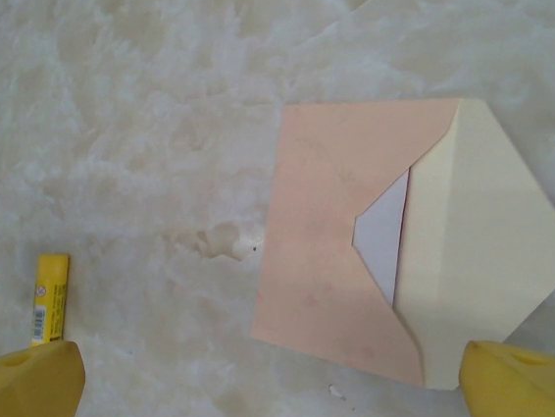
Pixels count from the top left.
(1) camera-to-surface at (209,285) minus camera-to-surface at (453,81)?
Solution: That's about 6.4 centimeters.
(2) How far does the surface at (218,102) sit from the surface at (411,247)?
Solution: Estimated: 18.0 centimeters.
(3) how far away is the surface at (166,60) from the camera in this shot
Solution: I'd estimate 33.4 centimeters.
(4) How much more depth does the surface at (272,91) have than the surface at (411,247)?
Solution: I'd say 5.8 centimeters.
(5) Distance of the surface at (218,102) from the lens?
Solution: Around 30.0 centimeters.
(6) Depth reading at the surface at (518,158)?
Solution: Looks like 20.1 centimeters.
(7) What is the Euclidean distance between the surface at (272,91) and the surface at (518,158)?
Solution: Roughly 16.1 centimeters.
